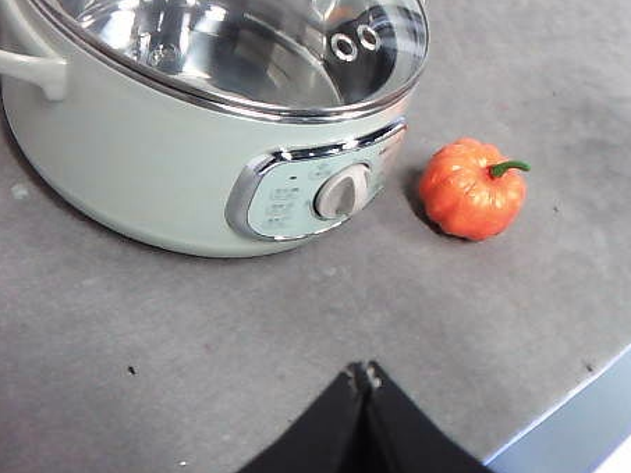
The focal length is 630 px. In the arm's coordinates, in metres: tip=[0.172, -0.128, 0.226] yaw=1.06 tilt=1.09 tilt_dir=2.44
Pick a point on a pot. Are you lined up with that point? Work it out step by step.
Pot: pixel (173, 145)
Where the gripper would land, going straight down: below the picture
Error right in the picture ~ -0.058 m
Error up in the picture ~ 0.179 m
Picture right, in the arm's axes = (cos(yaw), sin(yaw)) = (cos(1.06), sin(1.06)) = (0.489, 0.872)
Picture up, in the arm's axes = (-sin(yaw), cos(yaw)) = (-0.872, 0.489)
Move = error right * picture right + error up * picture up = -0.058 * (0.489, 0.872) + 0.179 * (-0.872, 0.489) = (-0.184, 0.037) m
New position = tip + move = (0.172, -0.128) + (-0.184, 0.037) = (-0.012, -0.091) m
Distance to move = sqrt((-0.184)**2 + 0.037**2) = 0.188 m
Lined up (within 0.02 m)? 0.188 >= 0.02, so no
